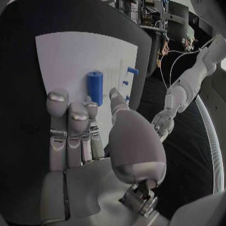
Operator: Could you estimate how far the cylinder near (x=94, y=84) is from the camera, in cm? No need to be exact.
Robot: About 14 cm.
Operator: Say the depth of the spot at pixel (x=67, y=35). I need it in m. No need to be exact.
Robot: Maybe 0.09 m.
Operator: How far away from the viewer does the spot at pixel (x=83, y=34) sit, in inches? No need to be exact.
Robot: Depth: 4 in.
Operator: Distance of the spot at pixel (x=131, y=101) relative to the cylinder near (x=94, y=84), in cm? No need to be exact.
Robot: It comes to 42 cm.
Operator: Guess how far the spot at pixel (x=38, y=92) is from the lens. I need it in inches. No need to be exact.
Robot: Roughly 3 in from the viewpoint.
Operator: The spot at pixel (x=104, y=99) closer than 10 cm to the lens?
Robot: no
